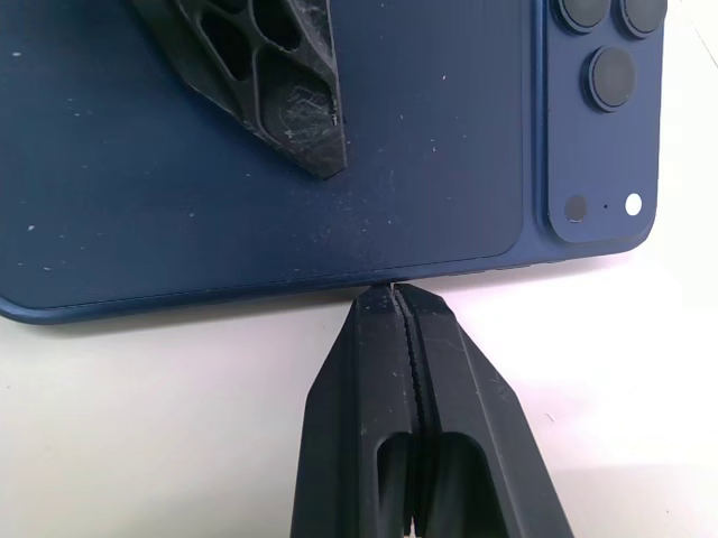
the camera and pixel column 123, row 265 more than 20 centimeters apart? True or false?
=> false
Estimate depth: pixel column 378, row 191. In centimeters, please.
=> 9.5
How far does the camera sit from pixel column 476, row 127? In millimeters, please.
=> 103
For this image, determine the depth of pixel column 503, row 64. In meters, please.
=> 0.105
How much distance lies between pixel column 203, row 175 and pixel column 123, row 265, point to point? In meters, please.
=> 0.022
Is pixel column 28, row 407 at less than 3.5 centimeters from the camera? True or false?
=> false
